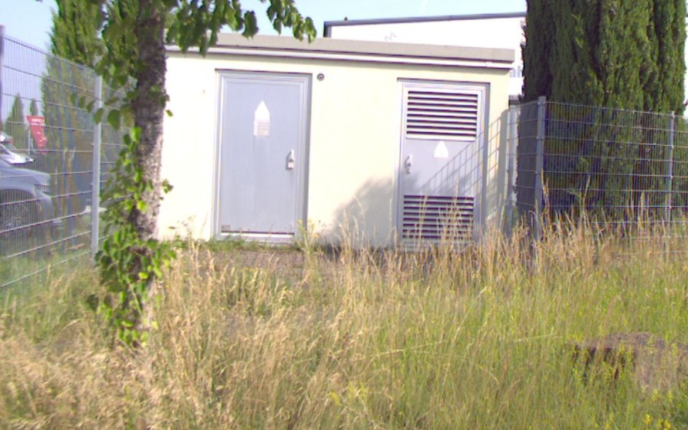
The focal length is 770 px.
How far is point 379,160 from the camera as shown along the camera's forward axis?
33.8ft

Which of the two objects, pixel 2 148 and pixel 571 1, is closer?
pixel 2 148

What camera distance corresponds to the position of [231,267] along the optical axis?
28.6ft

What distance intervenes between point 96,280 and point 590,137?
6.60 meters

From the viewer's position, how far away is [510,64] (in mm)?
10210

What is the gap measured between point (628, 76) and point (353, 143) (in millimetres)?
3875

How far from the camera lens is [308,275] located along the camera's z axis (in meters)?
8.47

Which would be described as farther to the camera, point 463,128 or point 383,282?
point 463,128

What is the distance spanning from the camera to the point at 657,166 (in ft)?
36.3

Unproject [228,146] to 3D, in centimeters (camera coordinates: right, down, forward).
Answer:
(-153, -88, 1023)

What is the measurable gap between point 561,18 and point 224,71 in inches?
190

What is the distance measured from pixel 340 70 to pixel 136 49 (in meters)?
7.04

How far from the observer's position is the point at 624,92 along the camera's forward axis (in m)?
10.2

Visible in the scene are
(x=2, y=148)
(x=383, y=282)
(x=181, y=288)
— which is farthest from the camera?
(x=383, y=282)

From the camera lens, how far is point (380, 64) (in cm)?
1019

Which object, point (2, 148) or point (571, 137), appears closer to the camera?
point (2, 148)

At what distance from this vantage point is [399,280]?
818cm

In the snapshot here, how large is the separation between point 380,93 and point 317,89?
834mm

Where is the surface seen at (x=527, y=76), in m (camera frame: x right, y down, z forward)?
(2.98, -2.16, 12.15)

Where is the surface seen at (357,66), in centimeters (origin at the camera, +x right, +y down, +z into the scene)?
(20, -192, 1019)

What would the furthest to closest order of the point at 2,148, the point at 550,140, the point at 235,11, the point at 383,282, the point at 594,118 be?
the point at 550,140
the point at 594,118
the point at 383,282
the point at 2,148
the point at 235,11

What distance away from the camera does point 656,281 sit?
5.86m

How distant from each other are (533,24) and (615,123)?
8.19ft
